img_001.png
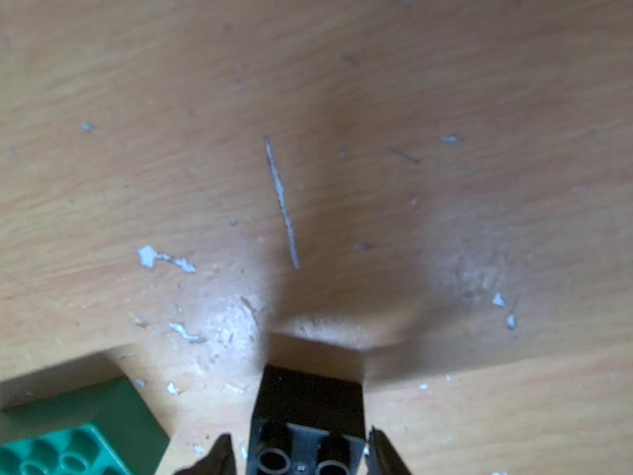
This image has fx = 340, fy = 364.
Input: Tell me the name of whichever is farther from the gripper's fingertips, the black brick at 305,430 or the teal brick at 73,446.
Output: The teal brick
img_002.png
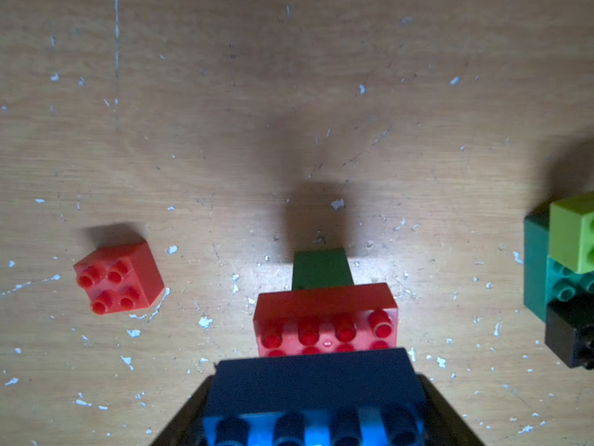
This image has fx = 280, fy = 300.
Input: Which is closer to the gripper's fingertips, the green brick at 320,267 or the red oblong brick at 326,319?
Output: The red oblong brick
